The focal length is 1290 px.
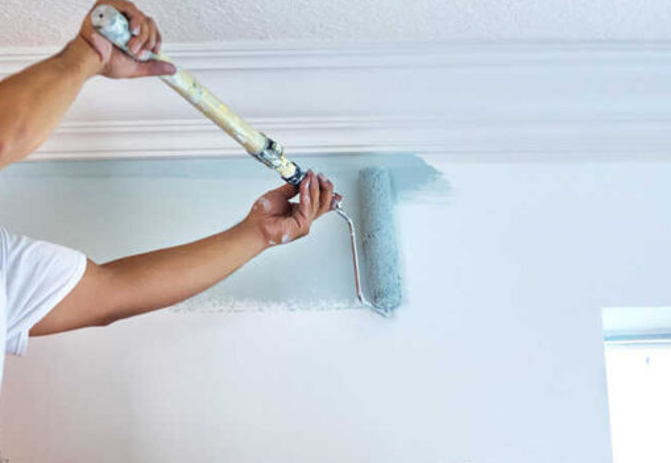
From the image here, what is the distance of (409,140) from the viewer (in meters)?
2.32

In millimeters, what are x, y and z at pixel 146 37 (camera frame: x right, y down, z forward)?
(-211, -217, 1441)

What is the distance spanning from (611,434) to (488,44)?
0.70 m

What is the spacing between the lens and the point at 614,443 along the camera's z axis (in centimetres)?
240

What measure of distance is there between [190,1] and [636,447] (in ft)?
3.73

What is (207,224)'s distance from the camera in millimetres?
2241

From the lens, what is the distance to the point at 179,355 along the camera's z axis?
2.16 metres

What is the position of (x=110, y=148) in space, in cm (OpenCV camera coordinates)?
(-40, -15, 225)

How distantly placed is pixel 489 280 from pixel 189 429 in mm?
582

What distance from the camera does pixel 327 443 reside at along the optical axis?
7.03ft

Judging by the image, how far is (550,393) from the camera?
7.27 ft

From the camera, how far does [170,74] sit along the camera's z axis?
1.52 m

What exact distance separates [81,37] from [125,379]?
88cm

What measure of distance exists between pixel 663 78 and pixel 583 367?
0.54 metres

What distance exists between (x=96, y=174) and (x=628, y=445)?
1081mm

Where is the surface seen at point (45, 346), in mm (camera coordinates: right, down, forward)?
(-491, 194, 2148)

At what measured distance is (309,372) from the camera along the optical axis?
2.18m

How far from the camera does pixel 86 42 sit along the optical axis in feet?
4.55
